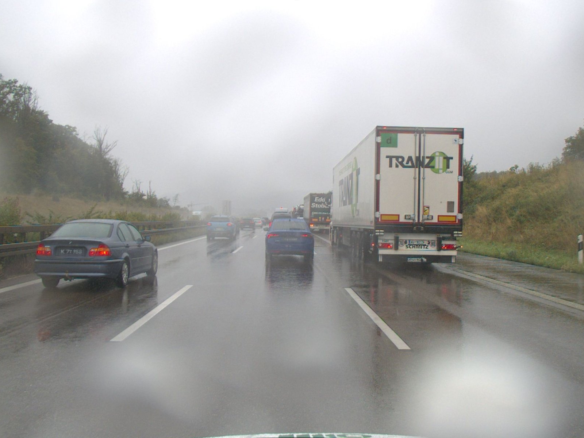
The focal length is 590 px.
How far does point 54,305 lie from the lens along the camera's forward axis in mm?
11448

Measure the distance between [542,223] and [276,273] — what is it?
54.0 ft

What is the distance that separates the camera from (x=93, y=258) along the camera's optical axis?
11.4 meters

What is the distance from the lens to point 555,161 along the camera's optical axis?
38.9 meters

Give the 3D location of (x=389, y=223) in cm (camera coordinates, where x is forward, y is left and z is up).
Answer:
(1697, -282, -12)

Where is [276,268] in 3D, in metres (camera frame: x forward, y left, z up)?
(20.23, 0.53, -1.62)

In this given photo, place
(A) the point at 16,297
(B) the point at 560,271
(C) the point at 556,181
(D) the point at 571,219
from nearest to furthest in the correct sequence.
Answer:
(A) the point at 16,297
(B) the point at 560,271
(D) the point at 571,219
(C) the point at 556,181

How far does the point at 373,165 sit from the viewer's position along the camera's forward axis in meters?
17.1

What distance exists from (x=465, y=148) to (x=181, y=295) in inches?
385

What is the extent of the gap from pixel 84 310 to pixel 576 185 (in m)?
28.8

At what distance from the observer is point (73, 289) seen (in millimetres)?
11477

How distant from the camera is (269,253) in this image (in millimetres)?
20283

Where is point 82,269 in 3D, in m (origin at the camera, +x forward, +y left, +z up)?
(11.45, 4.06, -0.92)

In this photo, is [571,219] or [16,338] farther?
[571,219]

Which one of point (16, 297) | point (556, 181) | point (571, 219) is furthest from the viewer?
point (556, 181)

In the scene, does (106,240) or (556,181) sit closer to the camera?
(106,240)

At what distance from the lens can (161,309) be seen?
977cm

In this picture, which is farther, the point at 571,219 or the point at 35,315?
the point at 571,219

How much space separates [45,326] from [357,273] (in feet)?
28.6

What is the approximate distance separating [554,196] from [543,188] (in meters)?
4.10

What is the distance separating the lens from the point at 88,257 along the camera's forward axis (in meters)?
11.5

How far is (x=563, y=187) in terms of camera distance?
32574mm

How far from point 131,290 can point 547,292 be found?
8.60 metres
